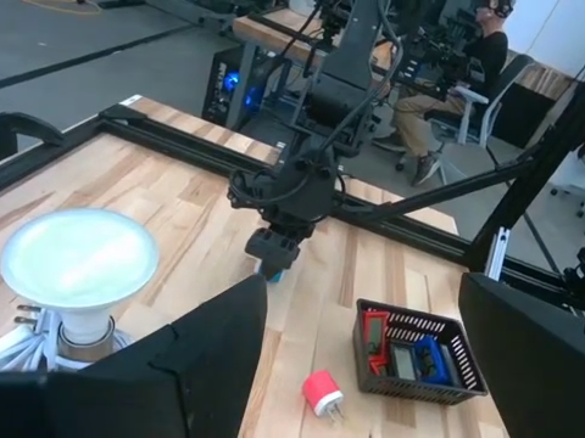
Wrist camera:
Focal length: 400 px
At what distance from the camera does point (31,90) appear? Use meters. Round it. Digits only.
2.8

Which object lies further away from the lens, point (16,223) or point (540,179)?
point (540,179)

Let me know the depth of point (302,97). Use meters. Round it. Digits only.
0.4

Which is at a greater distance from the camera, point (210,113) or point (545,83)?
point (545,83)

